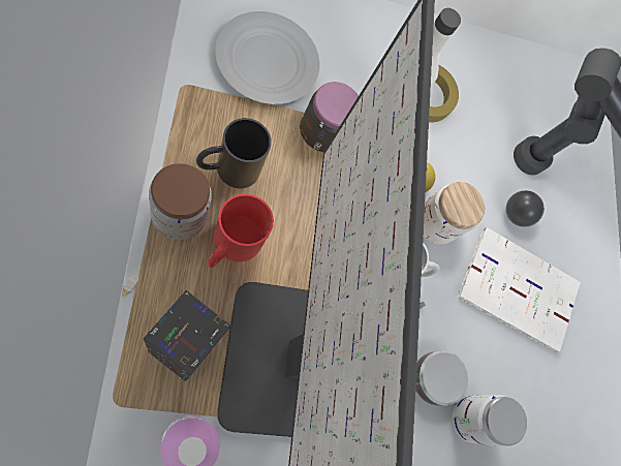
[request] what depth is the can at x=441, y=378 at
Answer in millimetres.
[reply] ~865 millimetres
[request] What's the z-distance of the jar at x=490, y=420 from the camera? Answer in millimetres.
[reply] ~788 millimetres
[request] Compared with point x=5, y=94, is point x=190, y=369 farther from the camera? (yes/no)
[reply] No
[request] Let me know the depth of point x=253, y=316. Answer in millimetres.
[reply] ~849 millimetres
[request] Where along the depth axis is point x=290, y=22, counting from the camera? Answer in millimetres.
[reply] ~1007 millimetres
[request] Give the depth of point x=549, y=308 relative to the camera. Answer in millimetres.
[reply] ~973 millimetres
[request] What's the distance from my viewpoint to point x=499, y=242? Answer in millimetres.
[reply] ~986 millimetres
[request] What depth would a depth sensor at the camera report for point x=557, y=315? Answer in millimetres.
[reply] ~972 millimetres
